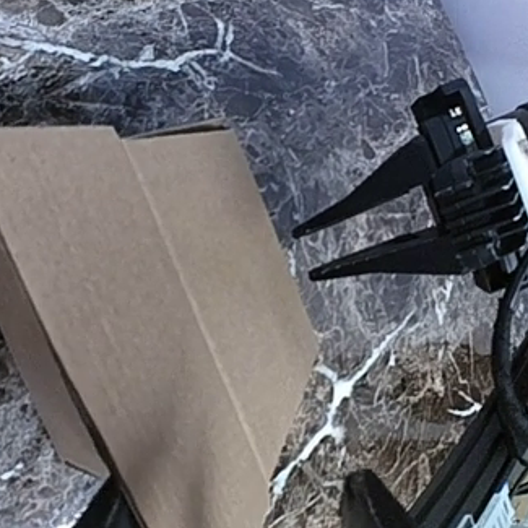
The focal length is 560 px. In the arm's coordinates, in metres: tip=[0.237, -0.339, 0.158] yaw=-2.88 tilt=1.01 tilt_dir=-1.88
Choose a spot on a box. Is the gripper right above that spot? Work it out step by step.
Box: pixel (130, 260)
Where the gripper would land: (187, 487)
Error right in the picture ≈ -0.008 m
Error up in the picture ≈ 0.052 m
Picture right, in the arm's axes = (cos(yaw), sin(yaw)) = (cos(-2.88), sin(-2.88)) = (-0.966, -0.259)
Picture up, in the arm's axes = (-sin(yaw), cos(yaw)) = (0.259, -0.966)
Move = error right * picture right + error up * picture up = -0.008 * (-0.966, -0.259) + 0.052 * (0.259, -0.966) = (0.021, -0.048) m
Goal = tip + move = (0.237, -0.339) + (0.021, -0.048) = (0.258, -0.387) m
Distance to move = sqrt(0.021^2 + (-0.048)^2) = 0.052 m
Lined up (within 0.02 m)? 0.052 >= 0.02, so no
